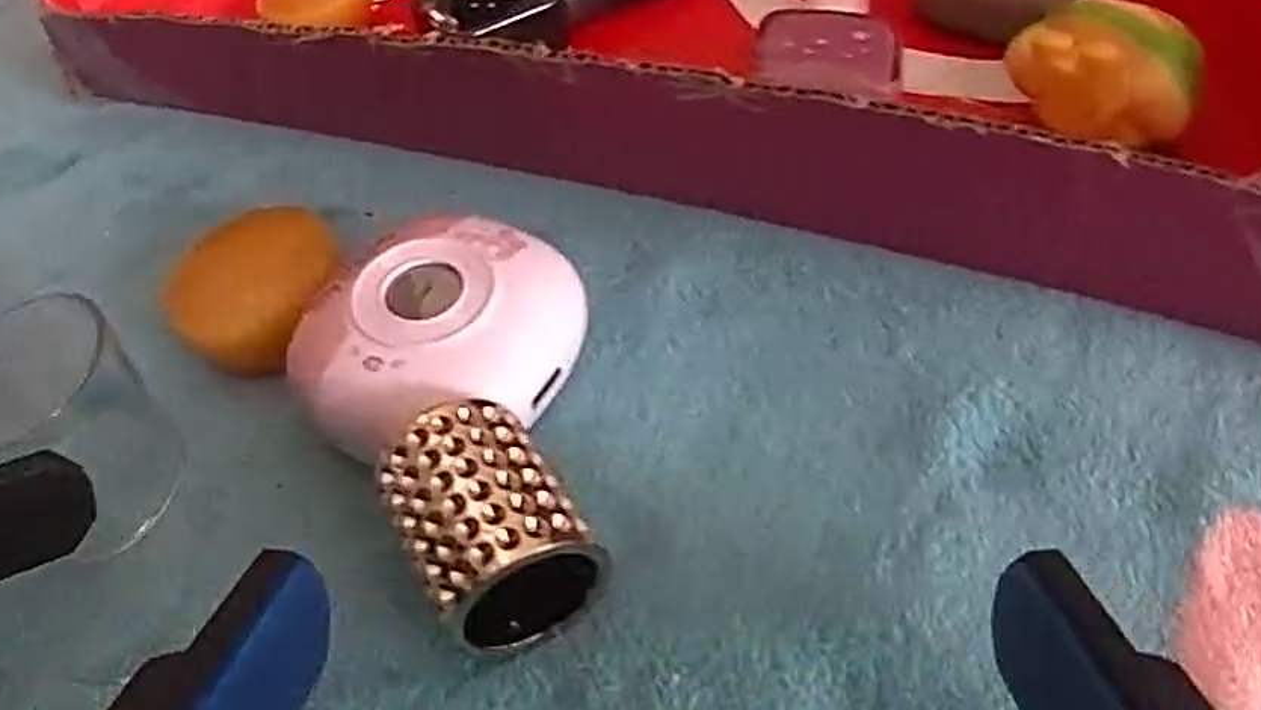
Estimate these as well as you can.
Looking at this image, is the orange disc placed to the right or the left of the cardboard tray at (805, 153)?
A. left
B. right
Answer: A
Going by the photo, to move the gold studded cylinder to where the orange disc is, would you go right or left?
A. left
B. right
Answer: A
Assuming the orange disc stays put, should the gold studded cylinder be carried down or up in the picture to reach it?
A. down
B. up
Answer: B
Is the gold studded cylinder narrow enough for a parallel gripper with a 0.94 centimetres stroke?
A. Yes
B. No
Answer: B
quick one: in the image, would the orange disc go down or up to get to the cardboard tray at (805, 153)?
A. down
B. up
Answer: B
